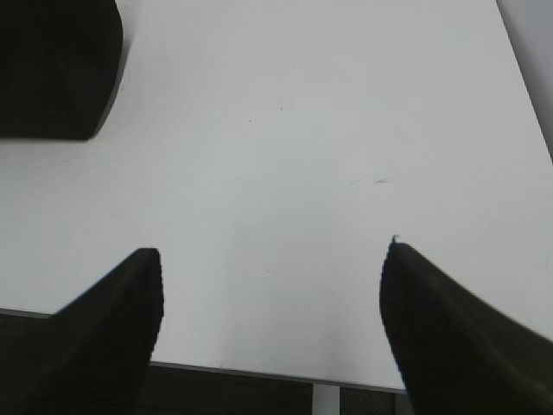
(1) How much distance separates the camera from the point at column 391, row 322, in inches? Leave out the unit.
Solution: 4.5
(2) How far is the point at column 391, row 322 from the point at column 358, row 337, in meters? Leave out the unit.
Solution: 0.223
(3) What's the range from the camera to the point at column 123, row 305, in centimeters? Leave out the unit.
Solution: 9.2
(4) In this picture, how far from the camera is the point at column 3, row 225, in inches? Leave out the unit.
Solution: 13.8
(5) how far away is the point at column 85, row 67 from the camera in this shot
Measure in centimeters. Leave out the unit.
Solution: 38.0
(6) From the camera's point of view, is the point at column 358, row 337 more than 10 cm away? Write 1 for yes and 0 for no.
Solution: 1
